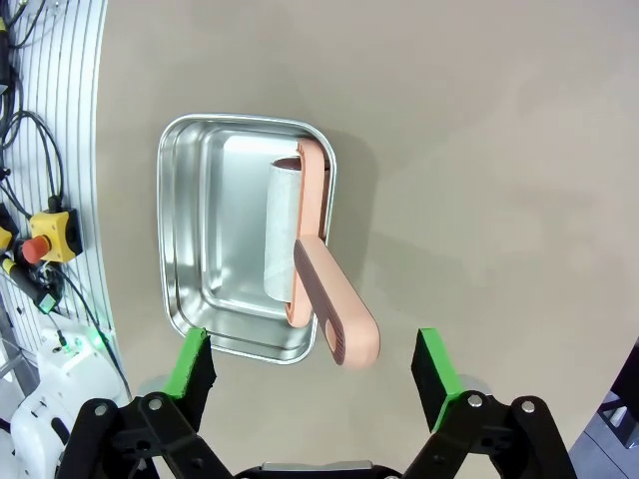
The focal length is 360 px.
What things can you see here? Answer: I can see a metal tray, a pink lint roller, a yellow box with a red button, some black cables, a white device and black gripper fingers with green pads.
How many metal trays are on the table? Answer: There is one metal tray on the table.
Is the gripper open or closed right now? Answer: The gripper is open, with its two fingers spread apart.
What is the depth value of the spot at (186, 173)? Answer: Roughly 27.6cm.
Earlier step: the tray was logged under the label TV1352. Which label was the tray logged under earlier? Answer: TV1352
